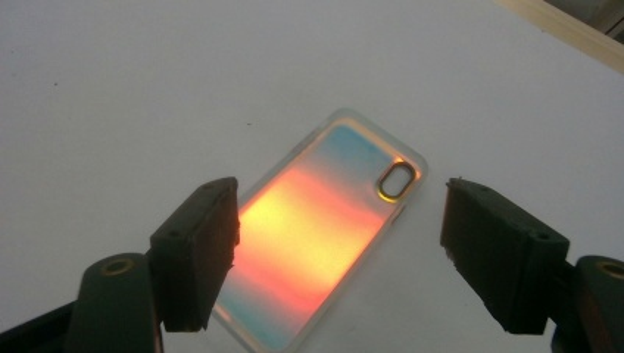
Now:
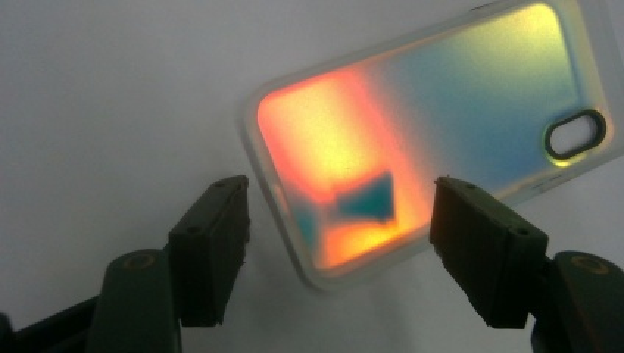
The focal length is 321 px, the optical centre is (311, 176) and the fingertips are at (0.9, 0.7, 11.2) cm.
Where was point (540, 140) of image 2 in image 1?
[377, 192]
